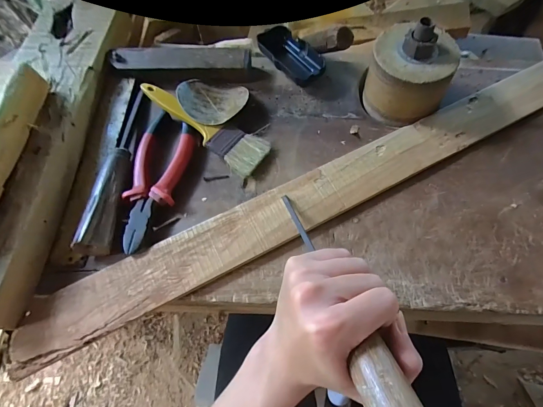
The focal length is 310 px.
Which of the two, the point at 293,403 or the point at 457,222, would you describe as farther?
the point at 457,222

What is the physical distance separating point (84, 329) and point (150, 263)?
3.14 inches

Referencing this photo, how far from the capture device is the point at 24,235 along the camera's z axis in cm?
32.5

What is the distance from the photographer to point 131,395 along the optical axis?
38.57 inches

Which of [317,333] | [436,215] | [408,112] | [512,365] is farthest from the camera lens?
[512,365]

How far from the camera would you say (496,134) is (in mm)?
361

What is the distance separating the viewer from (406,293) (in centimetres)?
29.7

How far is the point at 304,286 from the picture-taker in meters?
0.190

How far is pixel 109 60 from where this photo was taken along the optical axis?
441 mm

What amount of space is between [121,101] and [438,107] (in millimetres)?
417

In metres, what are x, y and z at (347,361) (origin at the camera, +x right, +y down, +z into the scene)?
(0.047, 0.096, 0.181)

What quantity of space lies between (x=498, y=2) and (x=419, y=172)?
1354 mm

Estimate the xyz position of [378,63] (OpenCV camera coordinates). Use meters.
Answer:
(0.125, -0.162, 0.342)

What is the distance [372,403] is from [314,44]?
41.5cm

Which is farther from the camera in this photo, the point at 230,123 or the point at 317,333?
the point at 230,123

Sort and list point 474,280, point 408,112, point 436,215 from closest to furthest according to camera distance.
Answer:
point 474,280 → point 436,215 → point 408,112

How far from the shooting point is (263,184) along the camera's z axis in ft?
1.205

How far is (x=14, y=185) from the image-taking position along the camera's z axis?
0.346 meters

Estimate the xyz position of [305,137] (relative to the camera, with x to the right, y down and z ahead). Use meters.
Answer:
(0.046, -0.085, 0.392)

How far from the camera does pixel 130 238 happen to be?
13.21 inches

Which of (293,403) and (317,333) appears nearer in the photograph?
(317,333)

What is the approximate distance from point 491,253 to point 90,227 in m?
0.419

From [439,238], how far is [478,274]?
0.170 feet
